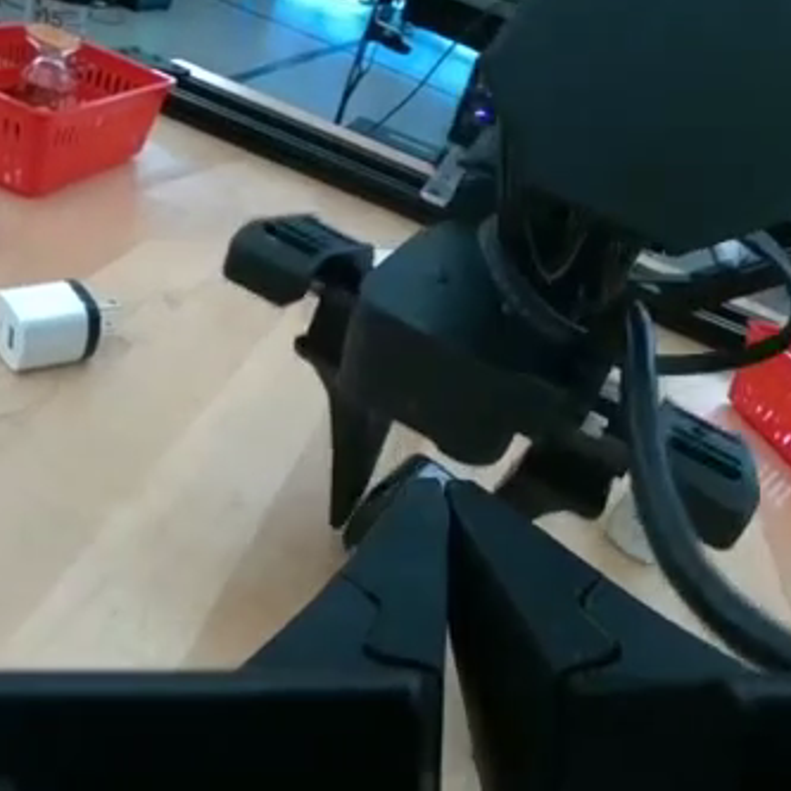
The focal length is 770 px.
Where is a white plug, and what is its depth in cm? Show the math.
Location: (46, 314)
Opposite edges: (47, 282), (60, 364)
Span in pixels = sqrt((60 - 47)^2 + (364 - 282)^2) = 83 px
Actual span: about 3.4 cm
Distance = focal length * actual span / span in pixels = 770 * 3.4 / 83 = 31.5 cm
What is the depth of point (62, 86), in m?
0.509
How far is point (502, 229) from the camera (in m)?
0.189
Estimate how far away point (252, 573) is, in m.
0.267
